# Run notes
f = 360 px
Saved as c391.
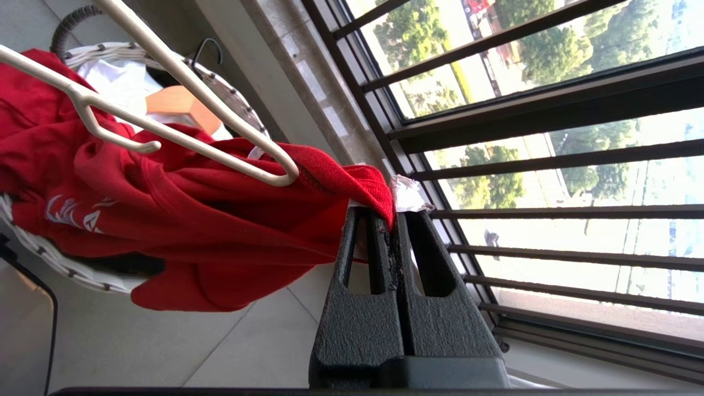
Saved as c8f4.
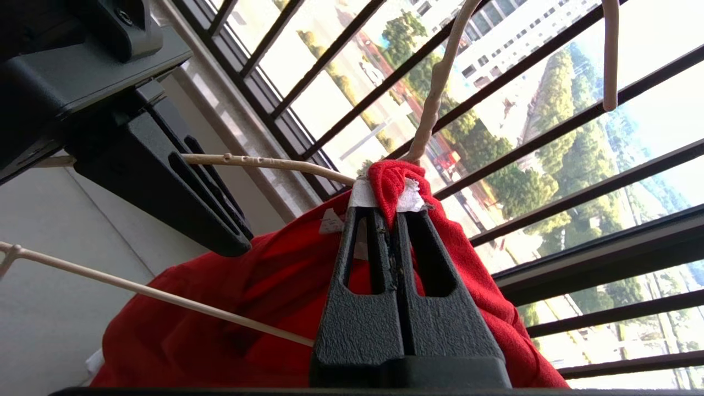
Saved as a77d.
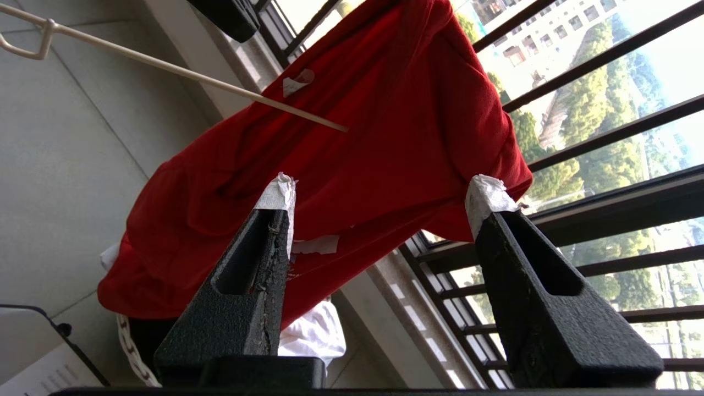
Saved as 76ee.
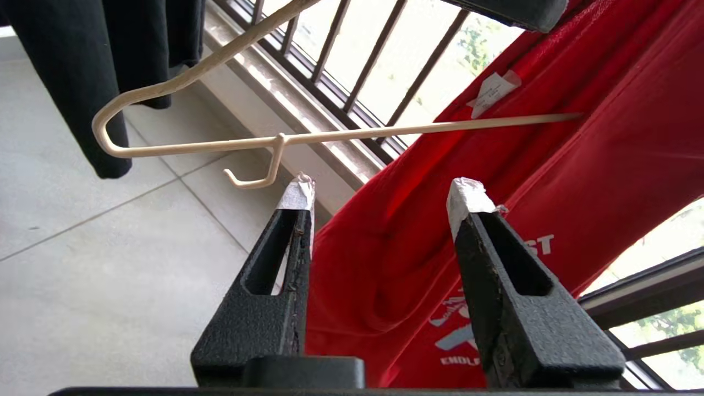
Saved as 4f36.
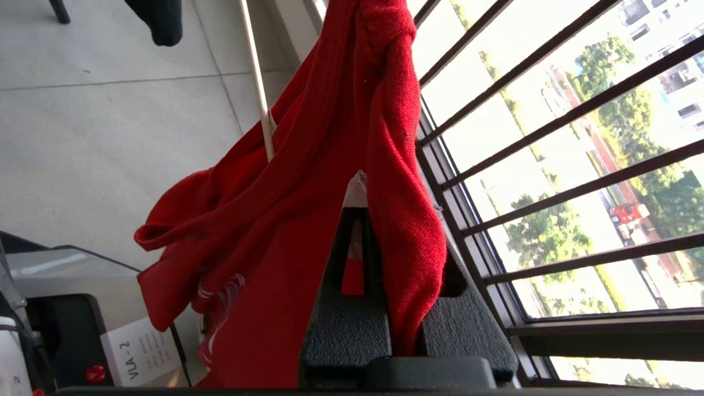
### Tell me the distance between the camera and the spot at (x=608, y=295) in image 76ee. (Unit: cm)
76.0

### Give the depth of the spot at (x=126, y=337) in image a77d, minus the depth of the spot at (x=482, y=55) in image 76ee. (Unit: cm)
-14.4

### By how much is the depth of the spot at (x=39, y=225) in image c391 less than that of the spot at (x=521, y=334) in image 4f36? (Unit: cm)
46.4

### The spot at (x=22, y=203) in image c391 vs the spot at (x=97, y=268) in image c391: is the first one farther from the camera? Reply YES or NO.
NO

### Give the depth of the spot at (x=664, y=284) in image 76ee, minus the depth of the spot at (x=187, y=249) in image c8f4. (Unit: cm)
-31.0

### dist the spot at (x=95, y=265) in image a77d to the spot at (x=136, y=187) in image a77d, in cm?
21.5

